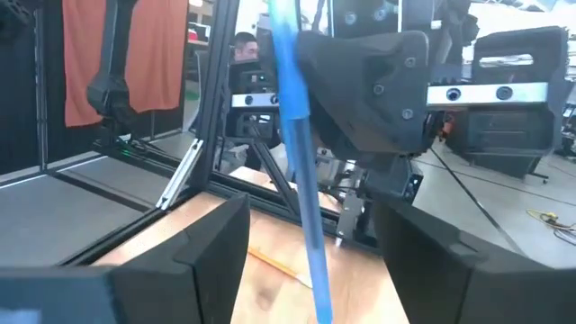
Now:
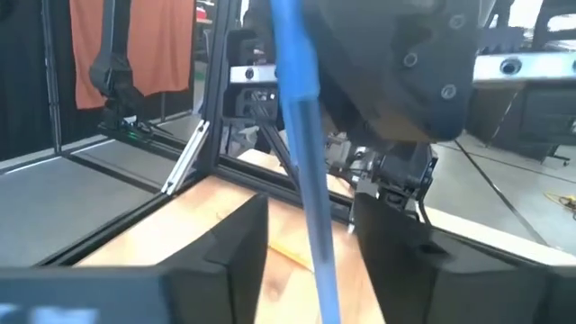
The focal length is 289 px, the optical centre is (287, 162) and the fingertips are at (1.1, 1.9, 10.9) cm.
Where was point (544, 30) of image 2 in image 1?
[479, 67]
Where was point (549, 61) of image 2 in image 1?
[481, 90]
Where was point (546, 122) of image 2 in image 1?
[484, 136]
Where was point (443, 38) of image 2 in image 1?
[402, 72]
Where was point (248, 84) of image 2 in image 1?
[247, 108]
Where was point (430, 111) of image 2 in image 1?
[395, 128]
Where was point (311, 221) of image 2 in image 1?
[305, 222]
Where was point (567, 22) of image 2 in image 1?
[494, 61]
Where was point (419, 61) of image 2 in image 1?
[385, 90]
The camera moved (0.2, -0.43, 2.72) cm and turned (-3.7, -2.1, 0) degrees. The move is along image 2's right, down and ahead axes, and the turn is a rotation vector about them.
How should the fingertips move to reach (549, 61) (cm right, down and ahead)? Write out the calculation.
In image 1: (481, 90)
Lens distortion: small
With the camera's turn undone = (481, 90) rotated by (3.7, 2.1, 0) degrees = (501, 68)
Shift in x = 501 - 549 = -48 px
Pixels from centre = 501 - 287 = 214 px
Depth = (focal length * move right - pixels from centre * move ahead) / shift = (289 * 0.2 - 214 * 2.72) / (-48) = (57.8 - 582.08) / (-48) = -524.28 / (-48) = 10.9 cm
Right of the camera = (x - centre x) * depth / focal length = (549 - 287) * 10.9 / 289 = 9.9 cm
Down from the camera = (y - centre y) * depth / focal length = (61 - 162) * 10.9 / 289 = -3.8 cm
Offset = (right, down, depth) - fingertips = (9.9, -3.8, 10.9) - (1.1, 1.9, 10.9) = (8.8, -5.7, 0.0) cm
Between the fingers? no
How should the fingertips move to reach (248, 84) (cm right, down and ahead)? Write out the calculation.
In image 1: (247, 108)
Lens distortion: small
With the camera's turn undone = (247, 108) rotated by (3.7, 2.1, 0) degrees = (257, 89)
Shift in x = 257 - 248 = 9 px, too small to triangulate
Depth by eye: about 17.0 cm
Right of the camera = (x - centre x) * depth / focal length = (248 - 287) * 17.0 / 289 = -2.3 cm
Down from the camera = (y - centre y) * depth / focal length = (84 - 162) * 17.0 / 289 = -4.6 cm
Offset = (right, down, depth) - fingertips = (-2.3, -4.6, 17.0) - (1.1, 1.9, 10.9) = (-3.4, -6.5, 6.1) cm
Between the fingers? no
